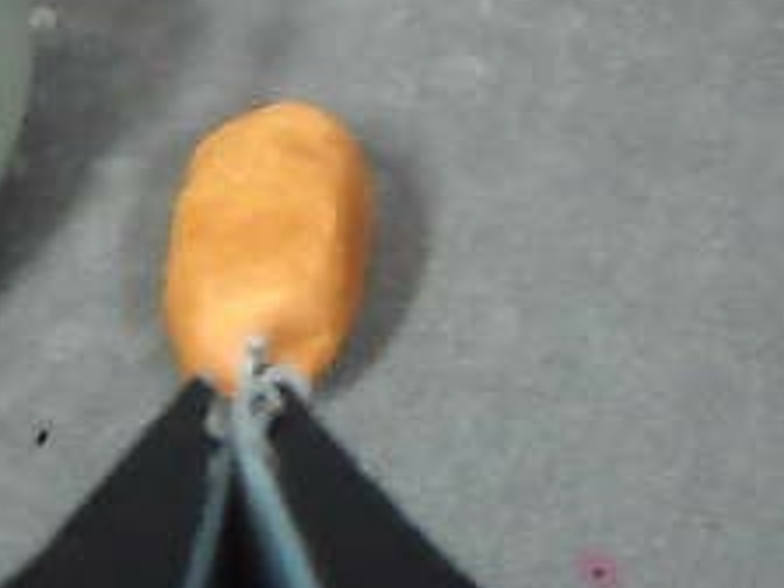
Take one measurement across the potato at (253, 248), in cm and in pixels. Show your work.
Physical size ≈ 5.6 cm
Edges: (168, 237), (369, 263)
Size in the image = √((369 − 168)² + (263 − 237)²) = 203 px
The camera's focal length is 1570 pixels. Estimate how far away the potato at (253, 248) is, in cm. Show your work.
Depth = focal length × physical size ÷ size in the image = 1570 × 5.6 ÷ 203 = 43.3 cm
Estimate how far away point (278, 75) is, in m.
0.529
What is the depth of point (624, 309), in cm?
45.0
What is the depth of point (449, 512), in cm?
41.8
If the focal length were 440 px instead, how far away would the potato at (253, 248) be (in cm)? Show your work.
Depth = focal length × physical size ÷ size in the image = 440 × 5.6 ÷ 203 = 12.1 cm
